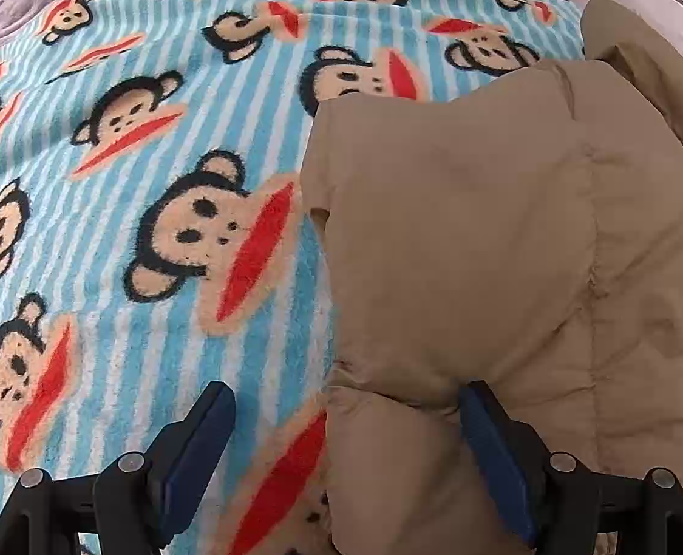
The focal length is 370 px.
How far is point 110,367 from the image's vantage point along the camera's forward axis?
0.117m

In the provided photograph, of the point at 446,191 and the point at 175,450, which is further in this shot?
the point at 446,191

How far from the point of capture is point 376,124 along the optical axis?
0.119m

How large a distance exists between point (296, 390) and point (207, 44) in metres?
0.216

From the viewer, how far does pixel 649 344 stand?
9.0 centimetres

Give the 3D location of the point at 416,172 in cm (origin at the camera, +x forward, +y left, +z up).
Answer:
(10.8, -2.3, 3.2)

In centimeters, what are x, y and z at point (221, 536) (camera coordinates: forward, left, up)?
(9.5, 3.9, -8.3)

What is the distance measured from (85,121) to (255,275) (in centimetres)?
16.9

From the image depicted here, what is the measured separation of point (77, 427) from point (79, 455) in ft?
0.034

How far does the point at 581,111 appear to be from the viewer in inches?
5.38

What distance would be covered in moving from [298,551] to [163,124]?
208 mm

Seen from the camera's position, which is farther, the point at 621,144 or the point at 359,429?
the point at 621,144

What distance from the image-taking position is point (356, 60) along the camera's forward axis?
0.197 m

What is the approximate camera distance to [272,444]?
0.112m

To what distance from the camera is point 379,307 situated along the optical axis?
0.101 m

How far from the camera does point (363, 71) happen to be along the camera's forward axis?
19.3cm

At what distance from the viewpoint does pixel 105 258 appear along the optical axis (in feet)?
0.453

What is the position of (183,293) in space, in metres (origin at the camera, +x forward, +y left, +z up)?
(0.133, 0.060, -0.006)

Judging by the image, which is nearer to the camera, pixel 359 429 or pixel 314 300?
pixel 359 429

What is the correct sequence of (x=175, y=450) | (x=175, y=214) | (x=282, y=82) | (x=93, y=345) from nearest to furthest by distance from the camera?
(x=175, y=450), (x=93, y=345), (x=175, y=214), (x=282, y=82)

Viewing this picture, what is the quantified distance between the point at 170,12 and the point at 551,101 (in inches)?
10.93

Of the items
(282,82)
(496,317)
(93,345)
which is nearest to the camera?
(496,317)

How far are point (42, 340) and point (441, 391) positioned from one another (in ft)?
0.513
